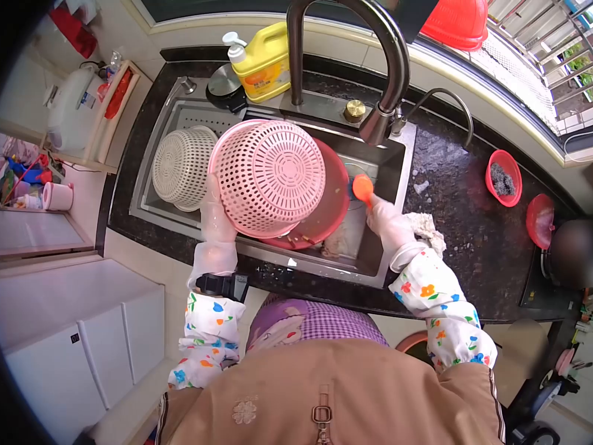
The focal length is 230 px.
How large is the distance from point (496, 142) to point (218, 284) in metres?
0.840

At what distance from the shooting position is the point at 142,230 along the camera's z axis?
1.805 feet

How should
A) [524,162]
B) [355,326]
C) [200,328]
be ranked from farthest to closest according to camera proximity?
[524,162]
[355,326]
[200,328]

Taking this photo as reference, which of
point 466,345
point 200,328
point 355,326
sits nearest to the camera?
point 466,345

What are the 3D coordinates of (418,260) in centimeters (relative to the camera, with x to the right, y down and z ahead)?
(20.6, 6.7, 34.5)

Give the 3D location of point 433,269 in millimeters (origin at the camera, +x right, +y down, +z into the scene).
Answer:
(233, 82, 332)

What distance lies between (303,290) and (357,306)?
0.140 metres

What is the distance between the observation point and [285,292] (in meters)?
0.532

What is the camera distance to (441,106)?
469mm

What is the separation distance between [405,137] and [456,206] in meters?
0.235

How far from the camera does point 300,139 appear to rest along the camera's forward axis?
39.6 centimetres

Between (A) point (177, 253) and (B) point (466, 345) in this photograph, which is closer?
(B) point (466, 345)

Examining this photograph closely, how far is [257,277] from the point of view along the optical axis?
0.533 metres

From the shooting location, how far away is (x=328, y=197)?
24.28 inches

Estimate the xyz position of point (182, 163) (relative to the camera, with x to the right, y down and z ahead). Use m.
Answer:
(-0.275, -0.137, 0.479)

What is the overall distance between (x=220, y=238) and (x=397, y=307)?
45.2 cm

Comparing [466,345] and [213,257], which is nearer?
[466,345]

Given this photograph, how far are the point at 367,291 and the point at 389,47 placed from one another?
504mm

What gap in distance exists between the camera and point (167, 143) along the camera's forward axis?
0.508m

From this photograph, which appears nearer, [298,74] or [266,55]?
[266,55]

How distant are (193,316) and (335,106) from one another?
0.563m

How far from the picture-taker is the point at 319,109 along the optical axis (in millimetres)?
523

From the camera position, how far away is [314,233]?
2.065ft
